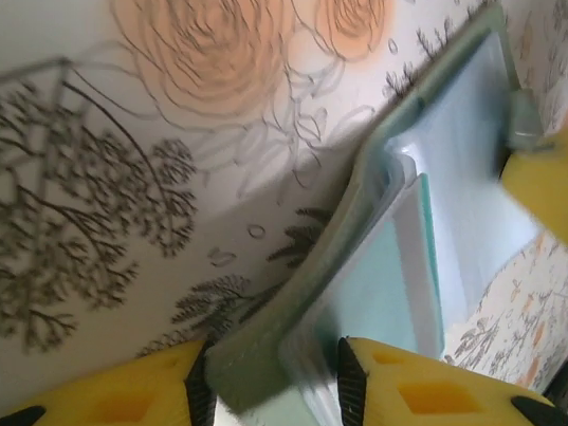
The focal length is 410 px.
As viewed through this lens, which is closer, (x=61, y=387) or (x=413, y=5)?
(x=61, y=387)

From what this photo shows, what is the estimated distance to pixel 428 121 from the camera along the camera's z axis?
5.06 inches

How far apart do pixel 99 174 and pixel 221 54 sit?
0.033m

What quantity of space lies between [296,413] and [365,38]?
9.9 cm

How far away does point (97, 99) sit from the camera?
0.214 feet

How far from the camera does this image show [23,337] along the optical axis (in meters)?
0.066

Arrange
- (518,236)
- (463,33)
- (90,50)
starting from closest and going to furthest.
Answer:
(90,50) < (463,33) < (518,236)

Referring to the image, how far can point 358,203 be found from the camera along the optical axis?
0.108m

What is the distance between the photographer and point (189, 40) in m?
0.074

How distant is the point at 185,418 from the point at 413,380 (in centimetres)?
3.8

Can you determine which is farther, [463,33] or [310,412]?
[463,33]

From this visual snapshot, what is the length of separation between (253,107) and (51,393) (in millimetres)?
65

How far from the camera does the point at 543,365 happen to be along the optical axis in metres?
0.373

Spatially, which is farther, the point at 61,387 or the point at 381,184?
the point at 381,184

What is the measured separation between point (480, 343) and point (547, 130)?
123 millimetres

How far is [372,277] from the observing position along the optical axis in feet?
0.377

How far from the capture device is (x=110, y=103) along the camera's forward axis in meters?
0.067

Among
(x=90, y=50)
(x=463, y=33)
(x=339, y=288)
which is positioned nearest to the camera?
(x=90, y=50)

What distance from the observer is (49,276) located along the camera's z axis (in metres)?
0.067

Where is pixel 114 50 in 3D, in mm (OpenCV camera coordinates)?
(-28, -27, 65)

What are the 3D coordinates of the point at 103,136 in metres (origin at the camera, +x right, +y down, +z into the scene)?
(-0.030, -0.013, 0.067)

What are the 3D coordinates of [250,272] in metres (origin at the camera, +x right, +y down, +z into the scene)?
(-0.008, 0.014, 0.098)

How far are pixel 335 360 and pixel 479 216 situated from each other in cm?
9.6
